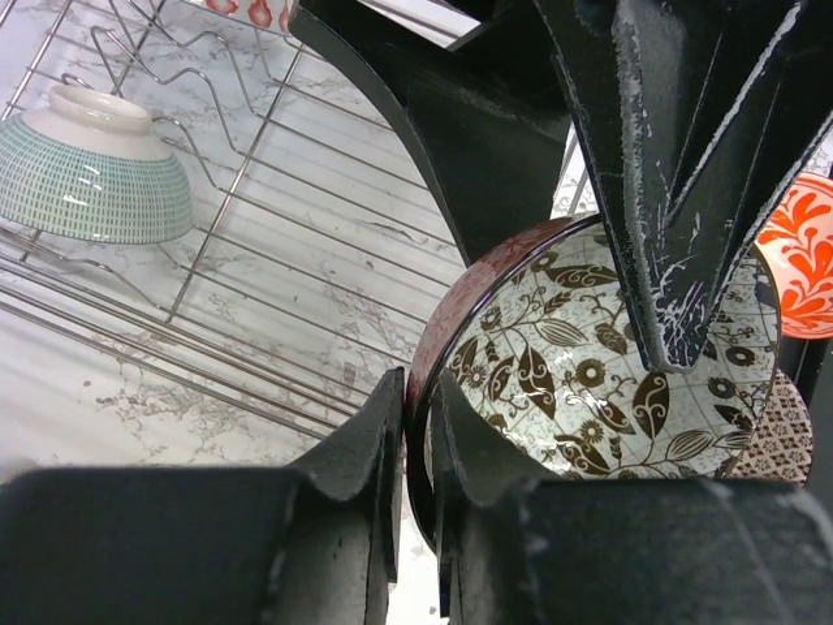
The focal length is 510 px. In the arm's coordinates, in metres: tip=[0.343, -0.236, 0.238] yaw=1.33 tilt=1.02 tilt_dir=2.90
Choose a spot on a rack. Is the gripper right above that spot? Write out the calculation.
Rack: at (260, 248)
Spot straight below the gripper: (418, 378)
Gap right in the image ~ -0.118 m
Gap up in the image ~ 0.101 m
Image right, in the arm's axes = (cos(yaw), sin(yaw)) = (cos(1.33), sin(1.33)) = (0.238, 0.971)
Image up, in the arm's axes = (-sin(yaw), cos(yaw)) = (-0.971, 0.238)
Move = gap right * image right + gap up * image up = -0.118 * (0.238, 0.971) + 0.101 * (-0.971, 0.238) = (-0.126, -0.091) m
Target = tip + move = (0.343, -0.236) + (-0.126, -0.091) = (0.217, -0.327) m
Distance to move = sqrt((-0.126)**2 + (-0.091)**2) = 0.155 m
Lined up (within 0.02 m)? 0.155 >= 0.02, so no
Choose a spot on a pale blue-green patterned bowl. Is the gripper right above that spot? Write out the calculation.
Pale blue-green patterned bowl: at (85, 169)
Spot straight below the gripper: (418, 378)
Gap right in the image ~ -0.171 m
Gap up in the image ~ 0.107 m
Image right, in the arm's axes = (cos(yaw), sin(yaw)) = (cos(1.33), sin(1.33)) = (0.238, 0.971)
Image up, in the arm's axes = (-sin(yaw), cos(yaw)) = (-0.971, 0.238)
Move = gap right * image right + gap up * image up = -0.171 * (0.238, 0.971) + 0.107 * (-0.971, 0.238) = (-0.145, -0.141) m
Target = tip + move = (0.343, -0.236) + (-0.145, -0.141) = (0.198, -0.377) m
Distance to move = sqrt((-0.145)**2 + (-0.141)**2) = 0.202 m
Lined up (within 0.02 m)? 0.202 >= 0.02, so no
